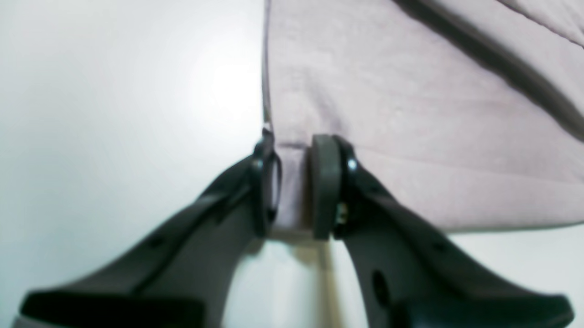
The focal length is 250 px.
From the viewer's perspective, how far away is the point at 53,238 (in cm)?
9.0

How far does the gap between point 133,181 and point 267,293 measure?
0.237 feet

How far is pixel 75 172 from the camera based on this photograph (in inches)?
3.74

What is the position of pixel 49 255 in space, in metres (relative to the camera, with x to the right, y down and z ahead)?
(-0.090, 0.033, 0.089)

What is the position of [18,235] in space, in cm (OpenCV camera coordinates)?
(-10.1, 2.5, 8.7)

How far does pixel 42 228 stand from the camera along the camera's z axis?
0.293ft

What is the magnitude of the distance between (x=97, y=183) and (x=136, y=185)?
0.046ft

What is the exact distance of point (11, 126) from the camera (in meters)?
0.091

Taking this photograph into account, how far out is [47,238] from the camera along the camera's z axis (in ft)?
0.293

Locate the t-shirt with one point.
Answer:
(410, 114)

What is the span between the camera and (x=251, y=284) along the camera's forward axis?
0.347 ft

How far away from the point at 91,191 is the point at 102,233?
0.055ft

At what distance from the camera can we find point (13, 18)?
0.320ft

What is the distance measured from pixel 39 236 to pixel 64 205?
0.043 ft

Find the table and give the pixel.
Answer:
(114, 114)

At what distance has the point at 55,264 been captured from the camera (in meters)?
0.089
